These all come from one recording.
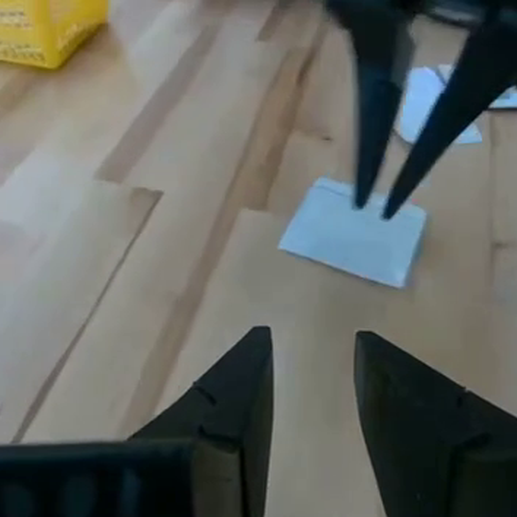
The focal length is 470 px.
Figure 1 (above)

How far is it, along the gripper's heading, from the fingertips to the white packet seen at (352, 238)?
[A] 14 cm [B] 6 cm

A

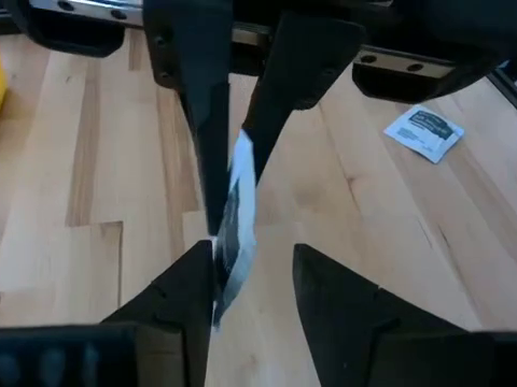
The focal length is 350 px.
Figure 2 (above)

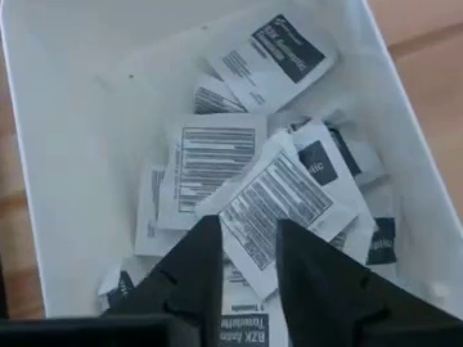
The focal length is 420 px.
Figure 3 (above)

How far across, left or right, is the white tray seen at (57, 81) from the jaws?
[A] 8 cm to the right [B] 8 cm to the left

B

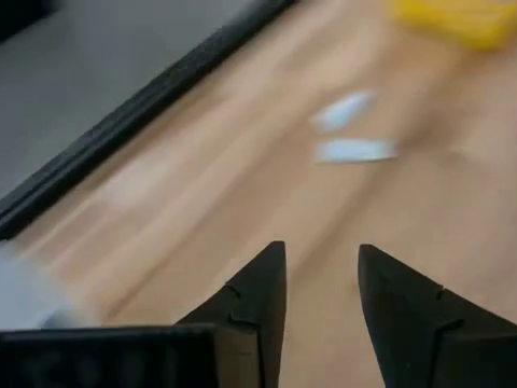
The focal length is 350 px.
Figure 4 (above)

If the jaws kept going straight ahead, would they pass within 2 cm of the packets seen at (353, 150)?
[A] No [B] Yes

A

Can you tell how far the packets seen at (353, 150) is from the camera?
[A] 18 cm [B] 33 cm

B

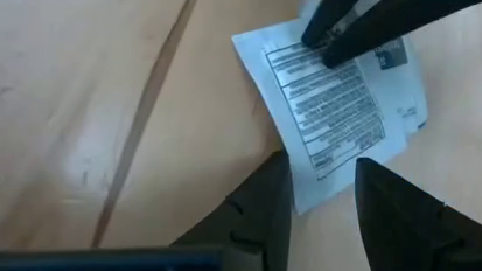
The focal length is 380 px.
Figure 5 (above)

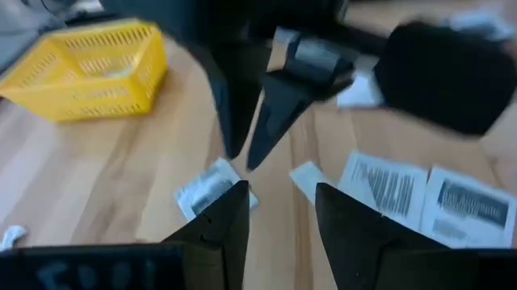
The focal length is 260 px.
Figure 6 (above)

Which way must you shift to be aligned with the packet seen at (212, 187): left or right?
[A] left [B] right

A

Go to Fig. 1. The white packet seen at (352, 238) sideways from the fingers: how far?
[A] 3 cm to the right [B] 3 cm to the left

A

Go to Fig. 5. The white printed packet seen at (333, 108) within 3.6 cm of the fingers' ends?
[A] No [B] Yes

B

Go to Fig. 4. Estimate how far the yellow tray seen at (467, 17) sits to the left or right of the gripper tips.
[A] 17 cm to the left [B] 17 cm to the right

B

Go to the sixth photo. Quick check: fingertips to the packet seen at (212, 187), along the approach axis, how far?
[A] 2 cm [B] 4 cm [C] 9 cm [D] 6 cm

C

